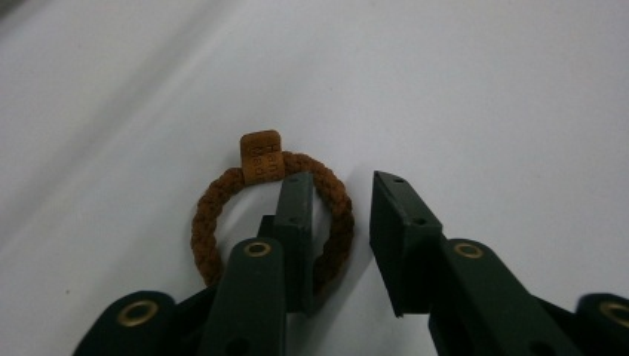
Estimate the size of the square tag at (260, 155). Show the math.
Physical span: about 1.8 cm
Opposite edges: (257, 132), (265, 181)
Span in pixels = sqrt((265 - 257)^2 + (181 - 132)^2) = 50 px
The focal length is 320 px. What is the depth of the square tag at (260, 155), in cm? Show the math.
Distance from the camera = focal length * physical span / span in pixels = 320 * 1.8 / 50 = 11.5 cm
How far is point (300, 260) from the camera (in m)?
0.073
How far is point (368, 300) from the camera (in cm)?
11.0
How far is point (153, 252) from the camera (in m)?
0.108
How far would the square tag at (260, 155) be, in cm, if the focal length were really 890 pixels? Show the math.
Distance from the camera = focal length * physical span / span in pixels = 890 * 1.8 / 50 = 32.0 cm
